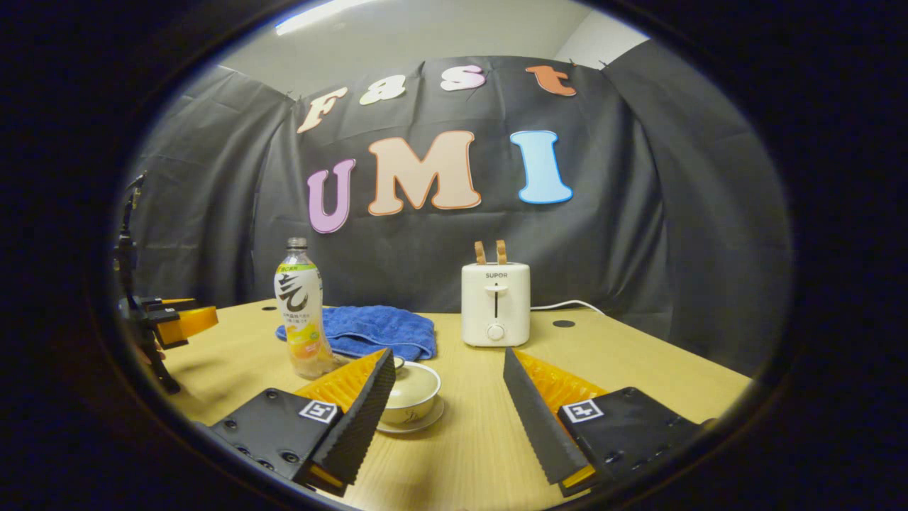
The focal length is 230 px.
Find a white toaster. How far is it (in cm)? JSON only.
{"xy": [493, 282], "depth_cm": 42.2}
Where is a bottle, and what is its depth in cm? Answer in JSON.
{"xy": [298, 277], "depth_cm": 24.5}
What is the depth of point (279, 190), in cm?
81.5
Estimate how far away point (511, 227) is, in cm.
74.0
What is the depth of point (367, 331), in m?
0.39
